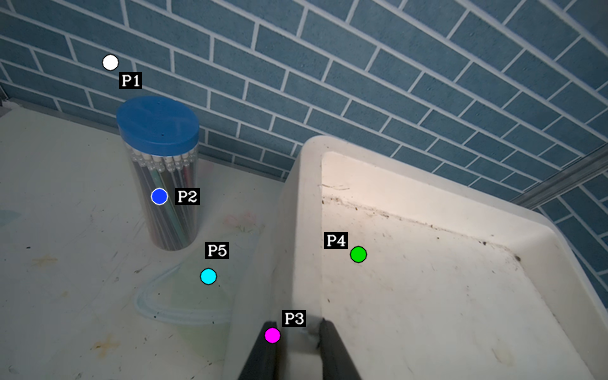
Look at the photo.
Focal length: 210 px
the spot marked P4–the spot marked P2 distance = 0.22 meters
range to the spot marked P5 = 0.33 meters
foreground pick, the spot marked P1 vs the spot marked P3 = The spot marked P3
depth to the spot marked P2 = 0.24 meters
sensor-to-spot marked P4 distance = 0.14 meters
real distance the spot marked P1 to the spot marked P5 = 0.37 meters
